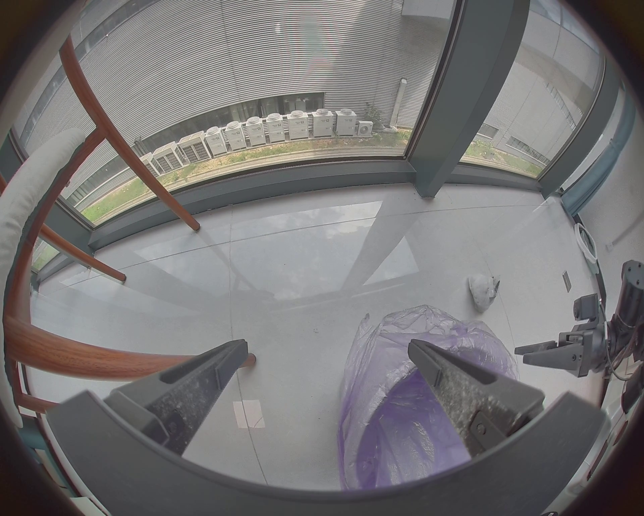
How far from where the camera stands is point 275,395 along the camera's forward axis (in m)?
0.31

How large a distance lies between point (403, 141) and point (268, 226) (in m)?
0.54

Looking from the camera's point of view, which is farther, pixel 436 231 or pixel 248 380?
pixel 436 231

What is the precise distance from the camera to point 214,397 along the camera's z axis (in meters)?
0.06

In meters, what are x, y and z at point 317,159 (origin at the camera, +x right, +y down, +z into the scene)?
(-0.016, -0.326, 0.525)

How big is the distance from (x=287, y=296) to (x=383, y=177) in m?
0.48

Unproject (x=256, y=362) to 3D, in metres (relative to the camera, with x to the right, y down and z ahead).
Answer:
(-0.144, 0.228, 0.339)

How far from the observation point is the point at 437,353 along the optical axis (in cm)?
7.0

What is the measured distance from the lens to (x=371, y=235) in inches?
18.77

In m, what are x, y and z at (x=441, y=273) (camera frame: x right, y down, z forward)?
(0.338, 0.040, 0.438)

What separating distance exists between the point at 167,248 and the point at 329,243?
508 millimetres

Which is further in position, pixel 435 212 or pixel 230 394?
pixel 435 212

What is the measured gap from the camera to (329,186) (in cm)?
53.3

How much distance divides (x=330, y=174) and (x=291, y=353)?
496 mm

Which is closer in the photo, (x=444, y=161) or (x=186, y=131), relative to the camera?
(x=186, y=131)

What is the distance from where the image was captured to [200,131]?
13.62 inches

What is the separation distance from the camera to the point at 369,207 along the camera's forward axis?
51.6cm

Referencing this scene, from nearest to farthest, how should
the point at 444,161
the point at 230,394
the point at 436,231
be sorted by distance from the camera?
the point at 230,394
the point at 444,161
the point at 436,231

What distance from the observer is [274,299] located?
1.306 feet

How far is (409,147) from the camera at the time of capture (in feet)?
1.71

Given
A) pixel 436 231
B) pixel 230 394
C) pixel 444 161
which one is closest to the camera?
pixel 230 394

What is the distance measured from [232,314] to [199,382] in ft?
1.22

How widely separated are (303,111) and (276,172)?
19.6 cm
